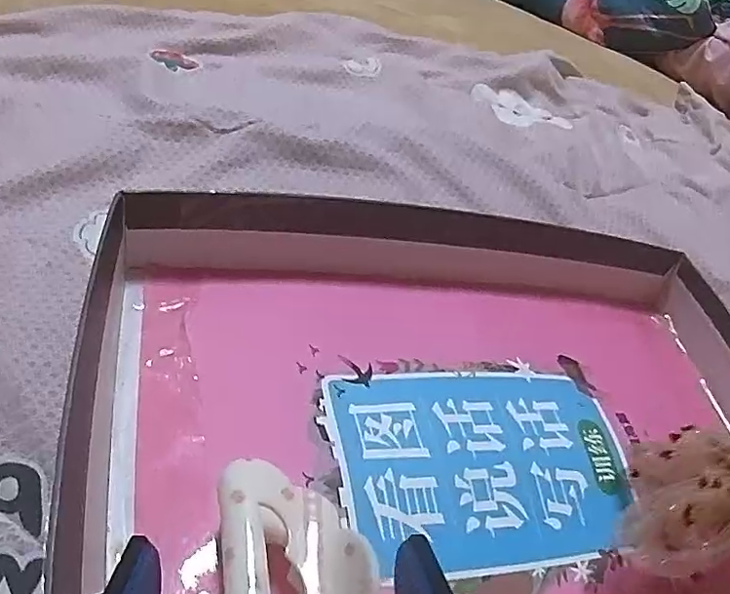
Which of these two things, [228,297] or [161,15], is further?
[161,15]

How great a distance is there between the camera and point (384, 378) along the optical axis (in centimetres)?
23.0

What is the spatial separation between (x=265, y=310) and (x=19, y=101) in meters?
0.235

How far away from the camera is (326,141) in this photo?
1.098 feet

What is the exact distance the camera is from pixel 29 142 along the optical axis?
28.6cm

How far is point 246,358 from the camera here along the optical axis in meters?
0.222

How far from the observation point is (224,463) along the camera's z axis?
0.185 metres

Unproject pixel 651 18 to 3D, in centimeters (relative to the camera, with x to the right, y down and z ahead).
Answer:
(53.9, -53.3, 93.9)

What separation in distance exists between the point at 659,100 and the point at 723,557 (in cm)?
79.5

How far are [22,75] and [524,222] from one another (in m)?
0.341

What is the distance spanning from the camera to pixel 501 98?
48.8cm

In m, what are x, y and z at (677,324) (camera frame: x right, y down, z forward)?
(0.182, 0.008, 0.316)

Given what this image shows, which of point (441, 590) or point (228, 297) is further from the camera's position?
point (228, 297)

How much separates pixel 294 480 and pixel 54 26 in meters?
0.454

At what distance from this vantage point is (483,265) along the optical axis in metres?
0.289

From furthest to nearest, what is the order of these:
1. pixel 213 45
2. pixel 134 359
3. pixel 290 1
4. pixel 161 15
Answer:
pixel 290 1 → pixel 161 15 → pixel 213 45 → pixel 134 359

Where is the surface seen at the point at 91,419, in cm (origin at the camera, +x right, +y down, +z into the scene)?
(-8.0, 3.5, 16.1)

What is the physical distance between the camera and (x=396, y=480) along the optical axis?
19.4 centimetres

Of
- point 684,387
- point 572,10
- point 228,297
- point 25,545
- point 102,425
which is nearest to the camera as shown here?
point 25,545

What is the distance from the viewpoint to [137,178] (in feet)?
0.922

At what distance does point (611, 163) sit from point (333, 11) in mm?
394

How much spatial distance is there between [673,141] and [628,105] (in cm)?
7.0

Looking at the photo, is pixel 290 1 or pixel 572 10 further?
pixel 572 10
